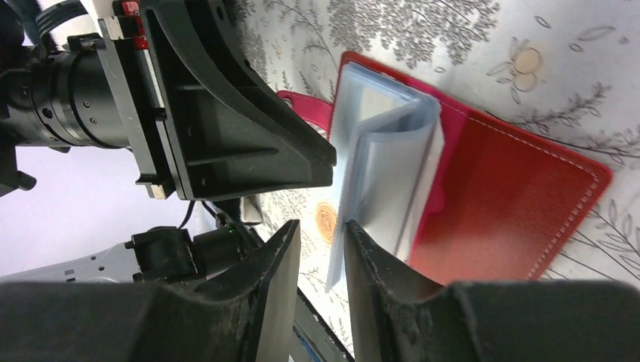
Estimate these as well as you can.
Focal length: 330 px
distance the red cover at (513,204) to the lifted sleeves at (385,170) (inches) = 2
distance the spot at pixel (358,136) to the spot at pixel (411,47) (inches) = 3
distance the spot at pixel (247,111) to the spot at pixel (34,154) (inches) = 23
